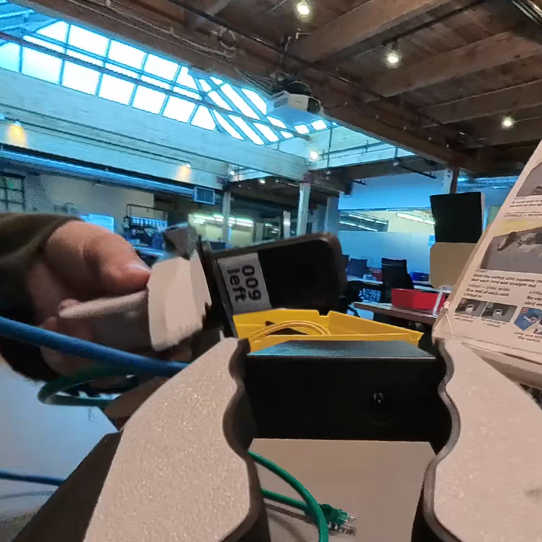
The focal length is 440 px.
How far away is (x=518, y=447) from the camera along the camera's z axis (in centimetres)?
7.5

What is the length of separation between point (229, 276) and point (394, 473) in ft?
0.78

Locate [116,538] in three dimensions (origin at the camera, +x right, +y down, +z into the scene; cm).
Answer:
(-2.4, 4.2, 6.6)

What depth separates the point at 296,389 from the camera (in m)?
0.12

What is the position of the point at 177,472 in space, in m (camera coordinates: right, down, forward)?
(-0.017, 0.038, 0.079)

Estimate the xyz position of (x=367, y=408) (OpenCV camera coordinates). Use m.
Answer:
(0.027, 0.038, 0.113)

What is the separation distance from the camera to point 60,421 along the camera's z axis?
17.91 inches

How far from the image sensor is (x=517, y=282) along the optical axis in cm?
51.5

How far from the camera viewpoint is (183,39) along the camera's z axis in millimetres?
5580

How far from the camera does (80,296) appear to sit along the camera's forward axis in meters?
0.27

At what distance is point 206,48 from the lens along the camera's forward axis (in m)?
5.70

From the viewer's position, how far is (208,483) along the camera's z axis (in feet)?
0.25

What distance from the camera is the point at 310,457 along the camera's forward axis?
0.40m
